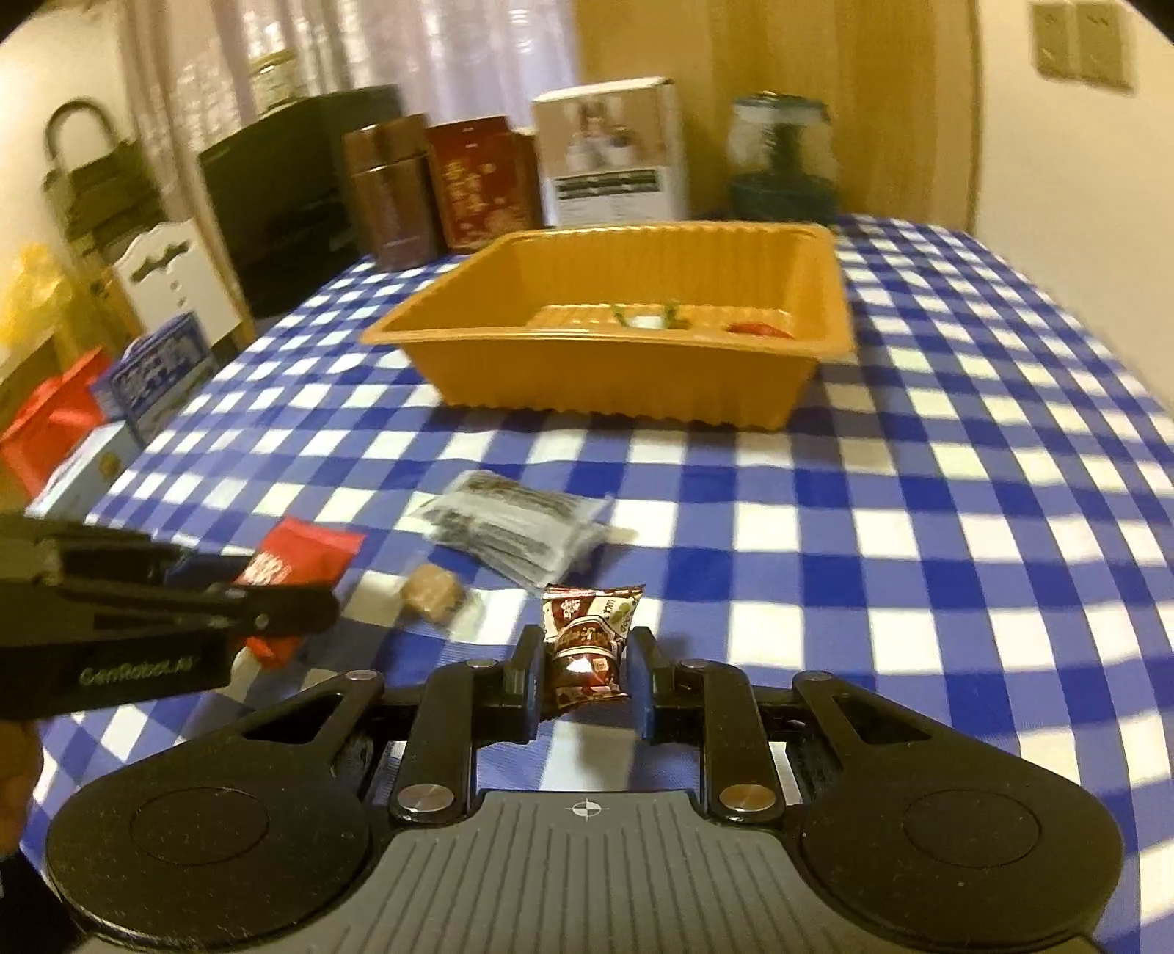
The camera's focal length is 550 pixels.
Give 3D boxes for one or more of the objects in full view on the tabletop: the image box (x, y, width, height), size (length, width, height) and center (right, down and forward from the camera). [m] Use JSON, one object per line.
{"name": "clear plastic packet", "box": [413, 470, 196, 93], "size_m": [0.078, 0.035, 0.023], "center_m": [-0.034, 0.019, 0.237]}
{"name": "clear plastic packet", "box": [431, 521, 176, 69], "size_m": [0.083, 0.030, 0.017], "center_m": [-0.036, 0.031, 0.228]}
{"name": "clear plastic packet", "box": [431, 512, 143, 56], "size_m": [0.075, 0.012, 0.019], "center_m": [-0.041, 0.028, 0.230]}

